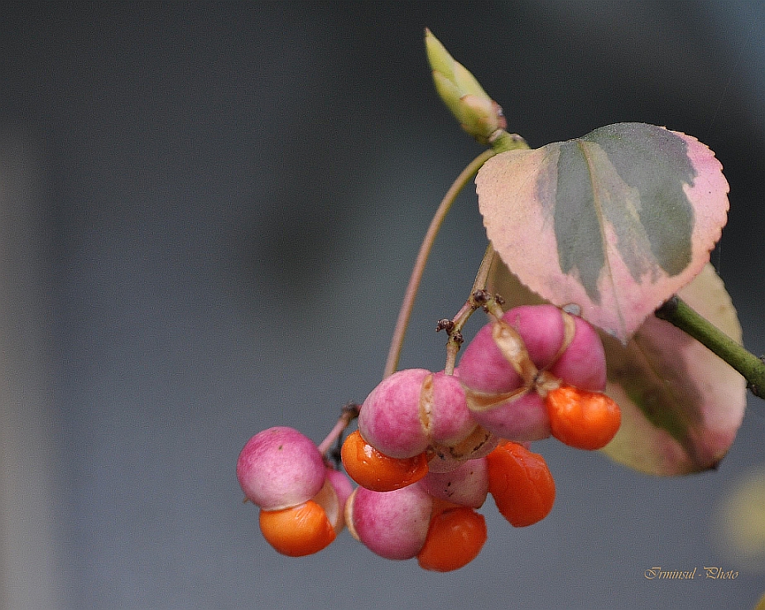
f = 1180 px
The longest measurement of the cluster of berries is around 3.4 cm.
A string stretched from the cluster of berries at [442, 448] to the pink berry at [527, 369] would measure 1.2 cm.
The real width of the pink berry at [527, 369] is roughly 1.2 cm.
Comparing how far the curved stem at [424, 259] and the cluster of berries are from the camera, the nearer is the cluster of berries.
